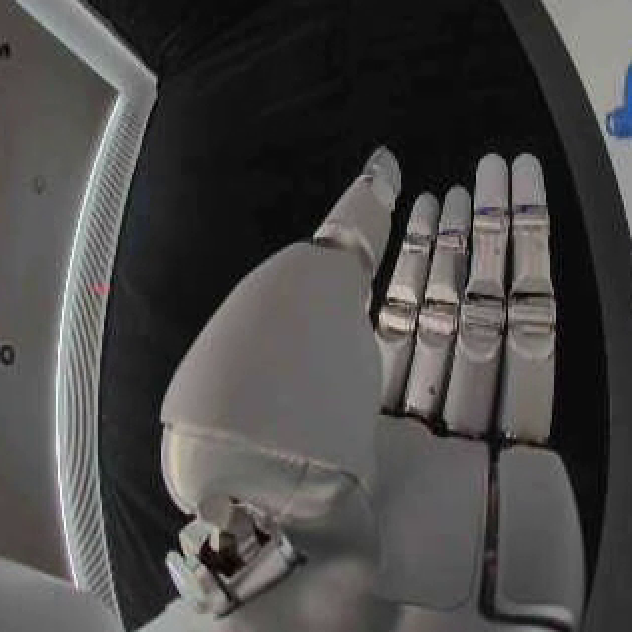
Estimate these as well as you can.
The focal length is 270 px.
### Tell me the distance from the camera to point (132,200). Use mm.
1353

### What distance is point (216,236) from the camera at? Use mm.
948

### what is distance of point (126,226) to the camera
Use mm.
1363

### What's the distance between point (132,200) and point (288,110)? Use mm.
1117

### What distance is point (246,230) from the camera at? Use mm.
877

